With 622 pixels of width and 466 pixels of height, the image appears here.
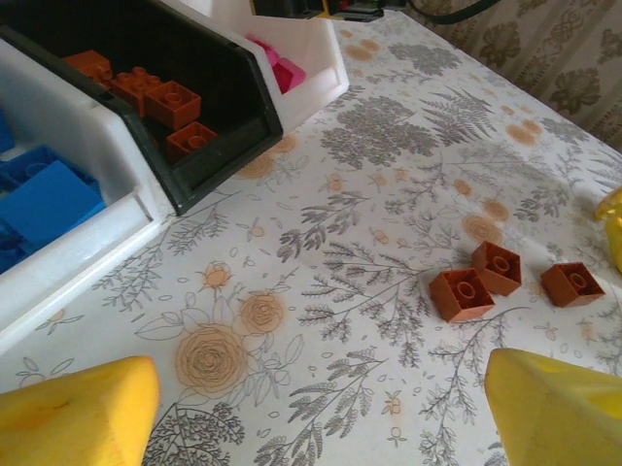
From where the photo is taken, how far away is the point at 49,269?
0.18 m

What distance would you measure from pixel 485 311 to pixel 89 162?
0.28m

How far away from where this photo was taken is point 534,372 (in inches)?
2.99

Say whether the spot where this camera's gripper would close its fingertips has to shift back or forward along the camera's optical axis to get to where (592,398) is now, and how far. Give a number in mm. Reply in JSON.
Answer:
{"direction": "back", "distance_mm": 24}

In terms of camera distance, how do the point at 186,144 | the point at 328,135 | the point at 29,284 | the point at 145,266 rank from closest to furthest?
the point at 29,284
the point at 145,266
the point at 186,144
the point at 328,135

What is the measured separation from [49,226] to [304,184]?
18.8 cm

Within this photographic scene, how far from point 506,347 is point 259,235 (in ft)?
0.65

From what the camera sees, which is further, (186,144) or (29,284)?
(186,144)

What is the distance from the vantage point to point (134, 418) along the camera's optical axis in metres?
0.08

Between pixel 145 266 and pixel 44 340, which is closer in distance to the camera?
pixel 44 340

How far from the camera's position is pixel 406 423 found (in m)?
0.22

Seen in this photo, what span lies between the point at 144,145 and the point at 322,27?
9.10 inches

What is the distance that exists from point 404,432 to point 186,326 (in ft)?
0.46

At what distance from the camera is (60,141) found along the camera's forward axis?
0.765 ft

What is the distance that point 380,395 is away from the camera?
227 mm

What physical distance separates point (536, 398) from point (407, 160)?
33.3cm

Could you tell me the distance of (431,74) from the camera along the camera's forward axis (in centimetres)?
53.0

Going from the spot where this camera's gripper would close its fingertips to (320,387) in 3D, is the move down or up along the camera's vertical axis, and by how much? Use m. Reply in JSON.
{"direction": "down", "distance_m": 0.056}

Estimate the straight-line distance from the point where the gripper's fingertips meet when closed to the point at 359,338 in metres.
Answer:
0.16

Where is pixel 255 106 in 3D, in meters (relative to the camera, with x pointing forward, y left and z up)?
(0.296, 0.046, 0.100)

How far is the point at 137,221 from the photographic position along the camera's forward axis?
0.22 meters

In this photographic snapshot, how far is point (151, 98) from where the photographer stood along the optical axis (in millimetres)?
301

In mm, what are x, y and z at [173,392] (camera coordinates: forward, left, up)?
(199, 74, -84)

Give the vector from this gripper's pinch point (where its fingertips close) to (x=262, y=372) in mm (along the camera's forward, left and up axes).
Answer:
(124, 31, -46)

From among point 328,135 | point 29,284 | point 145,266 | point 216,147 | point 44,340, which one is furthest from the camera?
point 328,135

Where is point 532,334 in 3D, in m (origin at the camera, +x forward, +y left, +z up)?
(0.286, -0.166, -0.077)

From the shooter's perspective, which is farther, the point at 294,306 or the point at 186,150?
the point at 186,150
